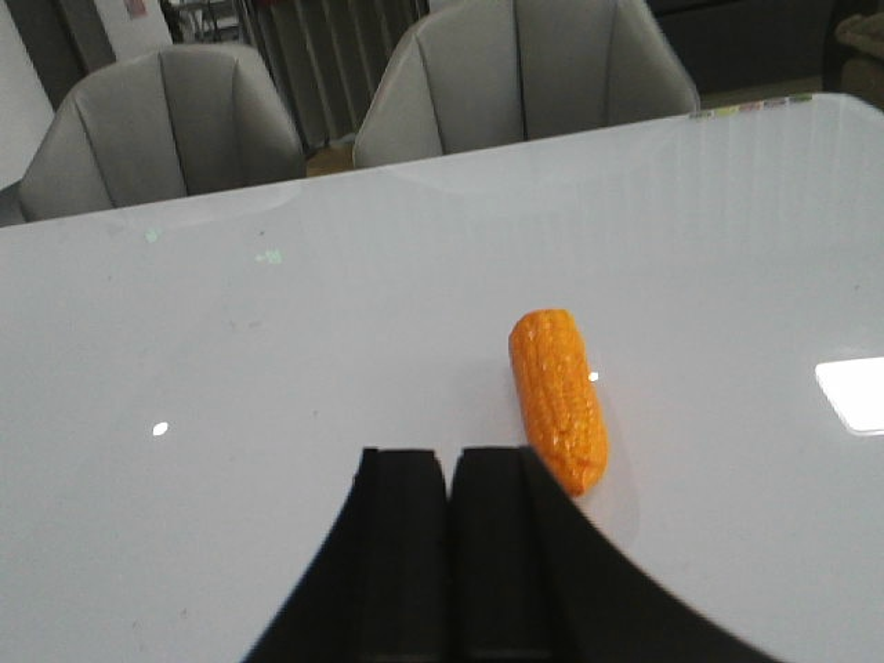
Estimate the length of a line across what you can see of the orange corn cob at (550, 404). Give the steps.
Actual size ≈ 3.8 cm
Edges: (522, 412), (594, 393)
Size in the image = √((594 - 522)² + (412 - 393)²) = 74 px
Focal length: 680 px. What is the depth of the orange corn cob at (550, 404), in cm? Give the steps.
Depth = focal length × actual size / size in the image = 680 × 3.8 / 74 = 34.9 cm
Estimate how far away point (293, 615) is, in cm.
7.4
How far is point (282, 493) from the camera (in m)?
0.38
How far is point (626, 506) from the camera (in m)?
0.33
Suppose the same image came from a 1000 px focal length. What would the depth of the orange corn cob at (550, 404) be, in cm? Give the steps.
Depth = focal length × actual size / size in the image = 1000 × 3.8 / 74 = 51.4 cm
